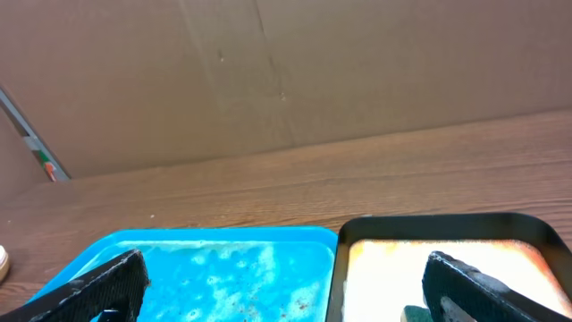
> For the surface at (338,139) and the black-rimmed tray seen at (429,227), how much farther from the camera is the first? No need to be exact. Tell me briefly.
0.33 metres.
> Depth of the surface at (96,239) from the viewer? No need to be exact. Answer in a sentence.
I'd say 0.52 metres.
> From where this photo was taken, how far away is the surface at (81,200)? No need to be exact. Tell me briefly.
Somewhere near 0.71 metres.
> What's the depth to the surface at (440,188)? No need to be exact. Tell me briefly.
0.40 metres or so.
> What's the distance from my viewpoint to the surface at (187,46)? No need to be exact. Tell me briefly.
Around 0.60 metres.
